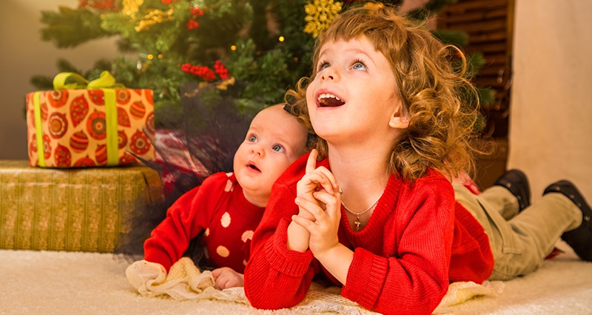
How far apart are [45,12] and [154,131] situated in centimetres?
97

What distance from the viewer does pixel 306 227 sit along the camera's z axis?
92 cm

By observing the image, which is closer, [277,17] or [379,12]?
[379,12]

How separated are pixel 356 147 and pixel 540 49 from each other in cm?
200

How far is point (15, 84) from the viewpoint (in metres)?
2.60

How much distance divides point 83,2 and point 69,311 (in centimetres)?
141

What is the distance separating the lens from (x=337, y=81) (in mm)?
993

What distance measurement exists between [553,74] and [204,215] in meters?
2.05

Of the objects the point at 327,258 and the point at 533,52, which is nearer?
the point at 327,258

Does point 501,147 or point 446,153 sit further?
point 501,147

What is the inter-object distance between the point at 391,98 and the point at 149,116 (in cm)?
80

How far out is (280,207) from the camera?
3.43 feet

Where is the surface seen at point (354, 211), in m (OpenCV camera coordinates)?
(0.11, 0.10, 1.09)

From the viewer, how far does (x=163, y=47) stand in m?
1.89

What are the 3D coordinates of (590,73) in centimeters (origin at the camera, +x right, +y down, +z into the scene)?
(125, -36, 253)

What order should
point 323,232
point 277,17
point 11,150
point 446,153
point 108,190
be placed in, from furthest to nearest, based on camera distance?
point 11,150
point 277,17
point 108,190
point 446,153
point 323,232

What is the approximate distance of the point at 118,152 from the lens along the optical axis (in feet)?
5.20

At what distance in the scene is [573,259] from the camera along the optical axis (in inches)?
63.9

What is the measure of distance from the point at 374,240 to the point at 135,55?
195 centimetres

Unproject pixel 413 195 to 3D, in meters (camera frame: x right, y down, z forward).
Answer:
(0.20, 0.06, 1.01)

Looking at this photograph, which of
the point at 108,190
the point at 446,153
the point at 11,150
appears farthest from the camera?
the point at 11,150

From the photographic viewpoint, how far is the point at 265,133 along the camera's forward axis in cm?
120

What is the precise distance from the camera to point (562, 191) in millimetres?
1639
